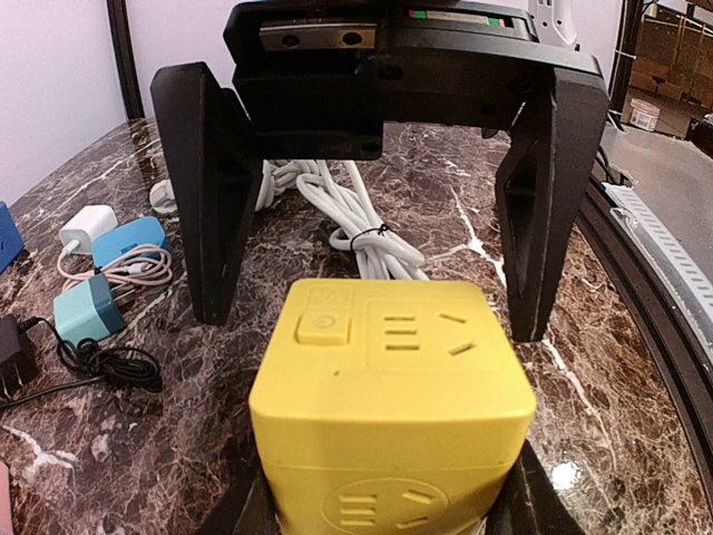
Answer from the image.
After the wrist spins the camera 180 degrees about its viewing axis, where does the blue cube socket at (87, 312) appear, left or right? right
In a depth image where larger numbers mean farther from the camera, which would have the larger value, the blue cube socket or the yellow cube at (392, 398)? the blue cube socket
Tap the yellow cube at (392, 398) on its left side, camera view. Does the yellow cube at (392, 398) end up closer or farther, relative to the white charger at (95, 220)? farther
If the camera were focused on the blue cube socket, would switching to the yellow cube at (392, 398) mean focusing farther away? no
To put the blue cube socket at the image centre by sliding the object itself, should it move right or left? right
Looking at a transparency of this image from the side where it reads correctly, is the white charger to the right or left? left
